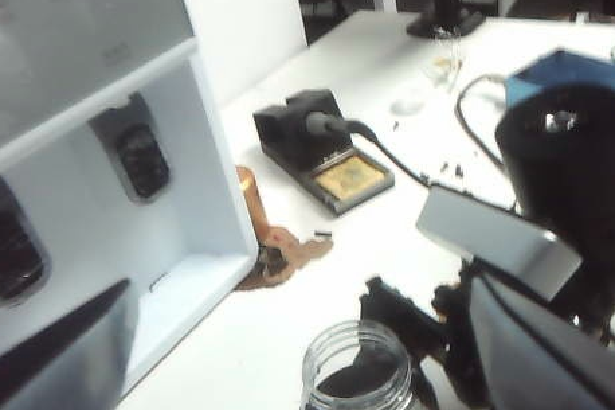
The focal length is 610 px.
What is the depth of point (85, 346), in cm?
8.8
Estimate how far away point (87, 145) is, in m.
0.42
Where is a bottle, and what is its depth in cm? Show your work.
Pixel: (367, 403)
Edges: (302, 392), (433, 392)
Size in pixels = 433 - 302 = 131 px
Physical size ≈ 6.2 cm
Distance from the camera = focal length × physical size / size in pixels = 610 × 6.2 / 131 = 28.9 cm
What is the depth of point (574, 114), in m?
0.28
